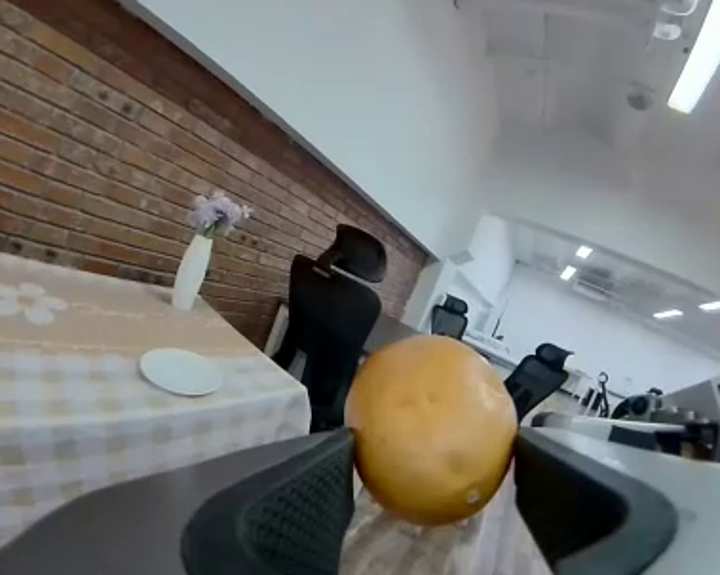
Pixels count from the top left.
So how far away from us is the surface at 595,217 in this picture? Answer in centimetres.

Estimated at 205.5 centimetres.

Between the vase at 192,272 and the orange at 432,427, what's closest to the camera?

The closer one is the orange.

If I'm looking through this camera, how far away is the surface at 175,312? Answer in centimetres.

Around 77.0 centimetres.

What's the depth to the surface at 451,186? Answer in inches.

About 90.2 inches from the camera.

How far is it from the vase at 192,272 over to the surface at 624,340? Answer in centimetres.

Roughly 562.6 centimetres.

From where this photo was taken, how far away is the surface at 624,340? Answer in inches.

I'd estimate 136.9 inches.

